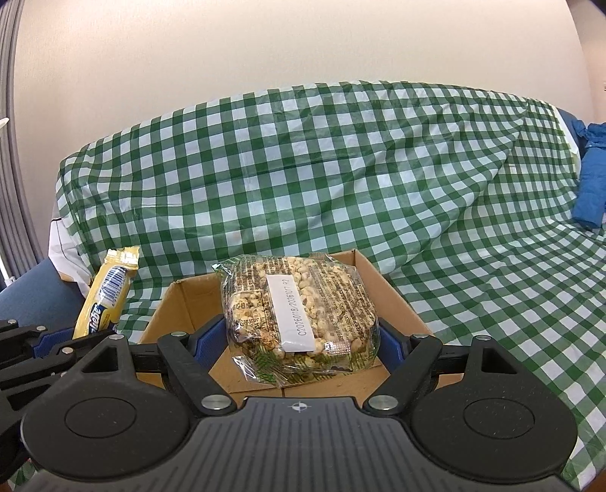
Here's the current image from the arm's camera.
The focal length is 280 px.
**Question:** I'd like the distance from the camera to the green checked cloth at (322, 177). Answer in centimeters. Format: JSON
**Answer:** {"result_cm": 61.7}

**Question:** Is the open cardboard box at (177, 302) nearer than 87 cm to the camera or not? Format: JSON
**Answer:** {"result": true}

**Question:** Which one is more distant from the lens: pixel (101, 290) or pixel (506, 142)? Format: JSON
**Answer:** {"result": "pixel (506, 142)"}

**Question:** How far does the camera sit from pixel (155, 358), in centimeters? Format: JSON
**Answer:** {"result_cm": 8.2}

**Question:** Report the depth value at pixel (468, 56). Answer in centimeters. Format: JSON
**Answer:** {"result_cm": 67.7}

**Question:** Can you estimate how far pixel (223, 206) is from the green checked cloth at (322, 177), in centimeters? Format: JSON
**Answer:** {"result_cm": 23.0}

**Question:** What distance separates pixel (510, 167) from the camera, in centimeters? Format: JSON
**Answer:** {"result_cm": 64.6}

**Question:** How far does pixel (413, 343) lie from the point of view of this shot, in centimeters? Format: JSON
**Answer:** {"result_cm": 9.4}

